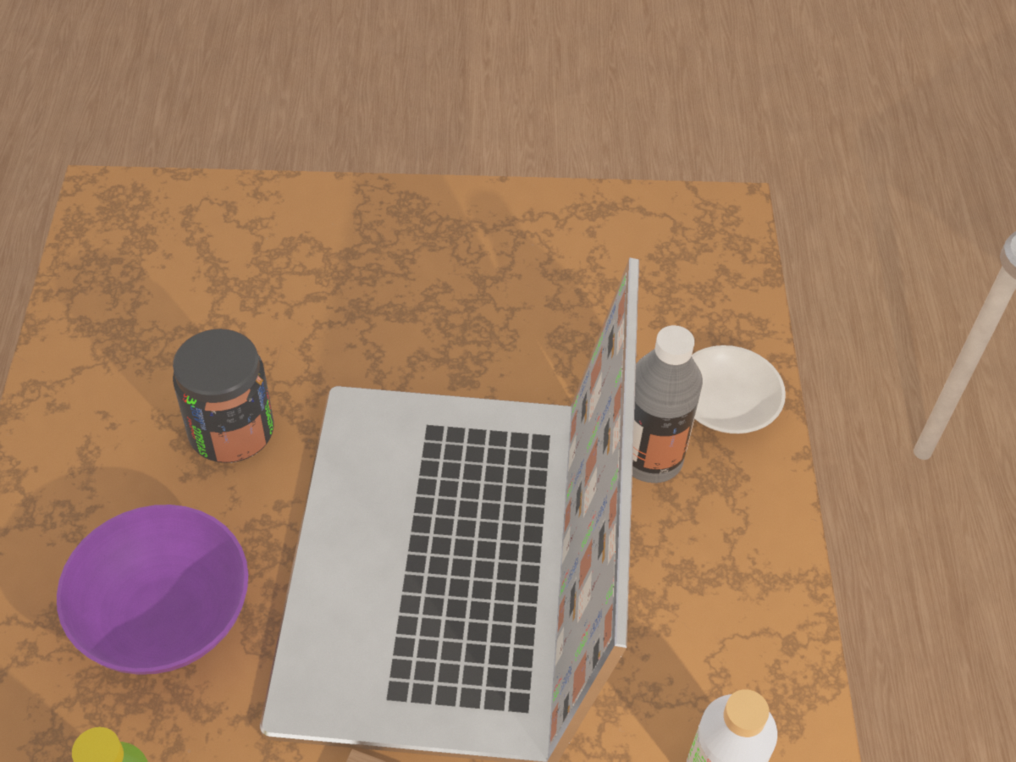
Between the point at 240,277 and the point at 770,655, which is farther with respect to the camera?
the point at 240,277

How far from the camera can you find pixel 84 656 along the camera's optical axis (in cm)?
107.6

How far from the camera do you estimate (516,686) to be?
1.059 meters

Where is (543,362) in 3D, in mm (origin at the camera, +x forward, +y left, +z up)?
(1271, -33, 17)

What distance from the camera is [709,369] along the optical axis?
1.263m

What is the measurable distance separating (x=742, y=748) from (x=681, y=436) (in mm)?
288

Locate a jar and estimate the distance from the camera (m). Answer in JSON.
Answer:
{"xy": [223, 395], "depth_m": 1.113}

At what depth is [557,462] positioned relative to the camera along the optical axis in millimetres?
1189

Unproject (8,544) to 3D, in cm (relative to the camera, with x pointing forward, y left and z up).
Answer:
(113.5, 42.0, -13.8)

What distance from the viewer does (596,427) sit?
1072 millimetres

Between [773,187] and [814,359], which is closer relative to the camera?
[814,359]

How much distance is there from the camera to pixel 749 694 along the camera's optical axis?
949 mm

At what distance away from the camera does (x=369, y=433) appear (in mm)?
1201

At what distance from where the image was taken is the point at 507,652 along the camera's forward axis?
3.531 feet

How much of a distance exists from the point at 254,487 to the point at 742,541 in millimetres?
425

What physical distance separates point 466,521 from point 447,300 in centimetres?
25.9

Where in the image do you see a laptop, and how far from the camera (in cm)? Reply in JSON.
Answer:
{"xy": [462, 566], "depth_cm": 112.2}

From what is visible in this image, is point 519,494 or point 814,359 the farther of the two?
point 814,359

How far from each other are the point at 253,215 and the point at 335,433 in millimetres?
295
